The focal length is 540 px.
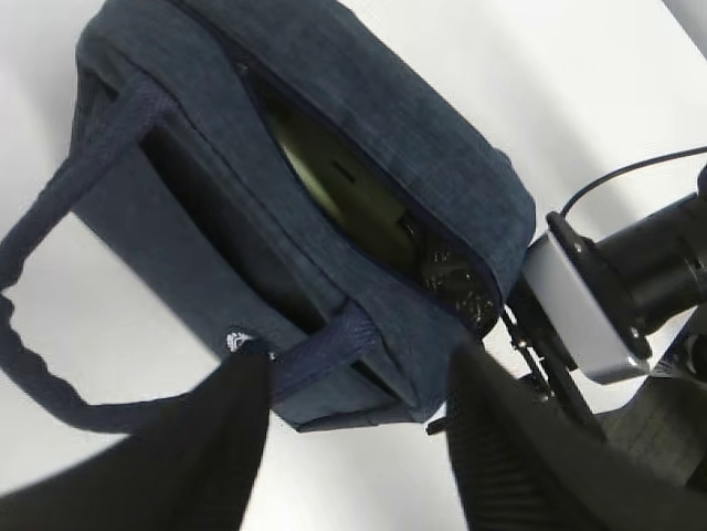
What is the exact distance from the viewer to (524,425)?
0.275 feet

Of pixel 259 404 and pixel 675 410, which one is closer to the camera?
pixel 259 404

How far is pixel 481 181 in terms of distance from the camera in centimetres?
22.0

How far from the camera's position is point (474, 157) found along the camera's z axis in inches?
8.71

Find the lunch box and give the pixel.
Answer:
[344,194]

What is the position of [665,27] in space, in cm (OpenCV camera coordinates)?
(33.1, -23.3, 58.1)

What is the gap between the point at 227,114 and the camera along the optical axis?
198 mm

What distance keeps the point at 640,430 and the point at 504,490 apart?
1445 mm

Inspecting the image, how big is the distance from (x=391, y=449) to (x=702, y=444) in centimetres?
128.9

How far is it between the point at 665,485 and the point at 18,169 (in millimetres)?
427

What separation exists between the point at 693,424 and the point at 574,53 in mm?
1217

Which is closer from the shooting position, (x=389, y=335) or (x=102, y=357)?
(x=389, y=335)

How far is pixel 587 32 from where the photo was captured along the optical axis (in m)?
0.541

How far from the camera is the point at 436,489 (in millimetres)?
430

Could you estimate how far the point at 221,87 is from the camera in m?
0.200

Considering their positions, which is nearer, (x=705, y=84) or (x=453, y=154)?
(x=453, y=154)

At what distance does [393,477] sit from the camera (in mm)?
422

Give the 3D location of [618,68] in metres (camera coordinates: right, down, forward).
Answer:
(0.262, -0.177, 0.543)
